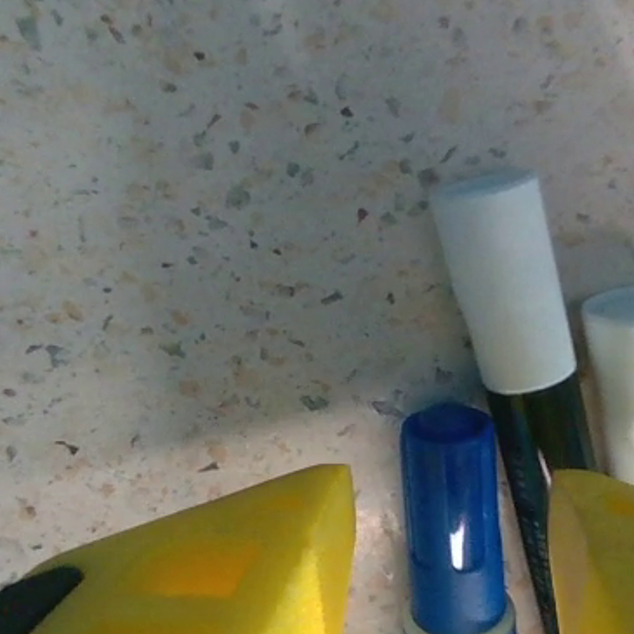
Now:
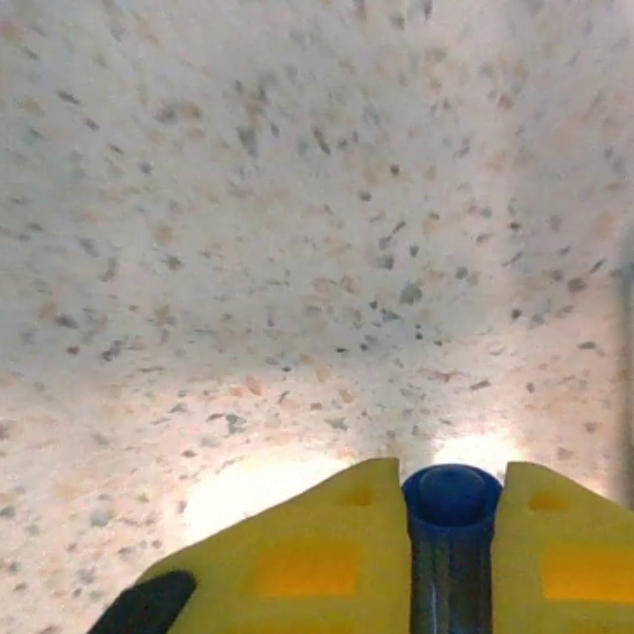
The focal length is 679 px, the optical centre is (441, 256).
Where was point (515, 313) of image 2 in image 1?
[360, 214]
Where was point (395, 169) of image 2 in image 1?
[199, 55]
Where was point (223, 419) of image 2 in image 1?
[42, 351]
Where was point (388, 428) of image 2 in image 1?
[232, 352]
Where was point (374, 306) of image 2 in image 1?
[197, 213]
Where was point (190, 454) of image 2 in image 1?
[11, 392]
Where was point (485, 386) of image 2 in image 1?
[340, 298]
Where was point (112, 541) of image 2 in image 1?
out of view
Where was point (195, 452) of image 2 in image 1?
[16, 390]
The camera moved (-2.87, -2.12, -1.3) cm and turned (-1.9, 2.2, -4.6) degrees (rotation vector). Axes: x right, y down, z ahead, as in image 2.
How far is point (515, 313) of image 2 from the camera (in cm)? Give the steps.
In image 1: (360, 214)
Lens distortion: small
Without the rotation = (360, 214) rotated by (1.9, -2.2, 4.6) degrees = (338, 184)
Disparity in x = 338 - 515 = -177 px
Pixels from centre = 338 - 441 = -103 px
Depth = (focal length * move right - pixels from centre * move ahead) / disparity = (679 * (-2.87) - (-103) * (-1.3)) / (-177) = (-1948.73 - 133.9) / (-177) = -2082.63 / (-177) = 11.8 cm
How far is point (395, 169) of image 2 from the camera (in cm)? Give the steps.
In image 1: (199, 55)
Lens distortion: small
Without the rotation = (199, 55) rotated by (1.9, -2.2, 4.6) degrees = (185, 7)
Disparity in x = 185 - 395 = -210 px
Pixels from centre = 185 - 441 = -256 px
Depth = (focal length * move right - pixels from centre * move ahead) / disparity = (679 * (-2.87) - (-256) * (-1.3)) / (-210) = (-1948.73 - 332.8) / (-210) = -2281.53 / (-210) = 10.9 cm
